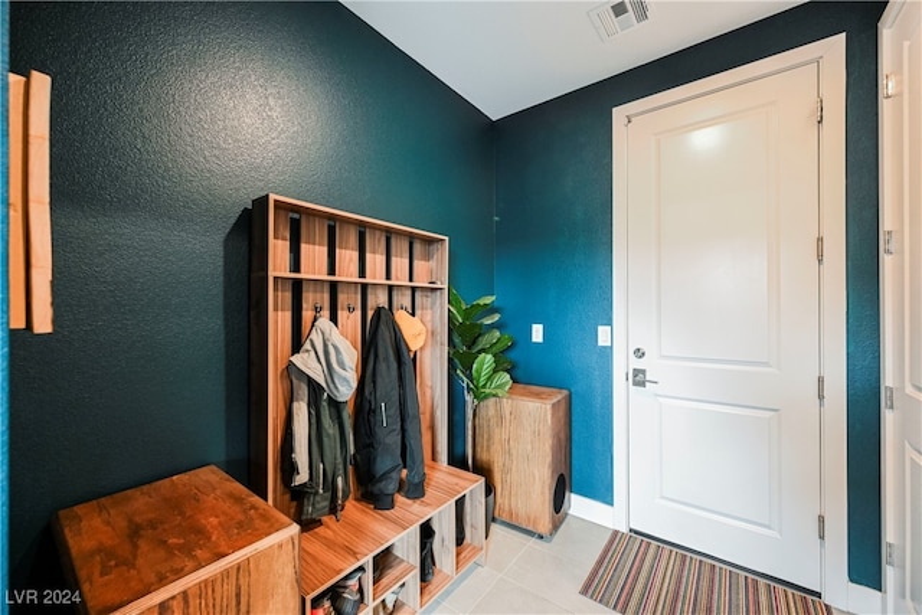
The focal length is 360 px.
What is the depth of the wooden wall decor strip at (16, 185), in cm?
47.7
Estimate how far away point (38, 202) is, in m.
0.491
